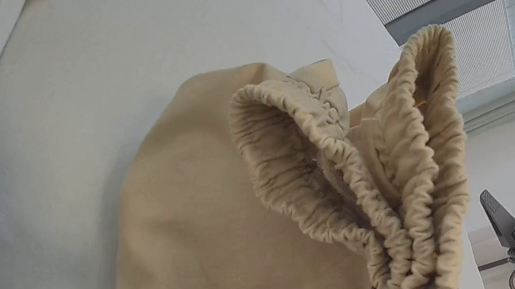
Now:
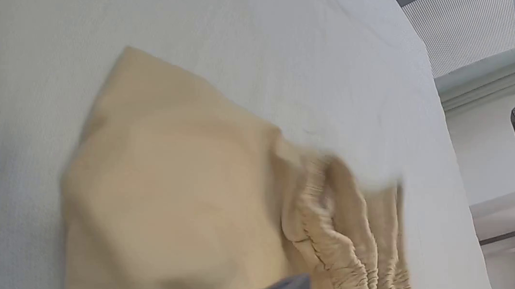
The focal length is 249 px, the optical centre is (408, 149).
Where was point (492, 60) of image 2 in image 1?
[488, 91]
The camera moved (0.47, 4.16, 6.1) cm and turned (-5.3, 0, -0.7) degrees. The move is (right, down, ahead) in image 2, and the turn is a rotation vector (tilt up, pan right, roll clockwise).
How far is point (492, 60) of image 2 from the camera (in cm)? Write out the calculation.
In image 1: (488, 91)
Lens distortion: too large to triangulate
Estimated depth: about 157.0 cm
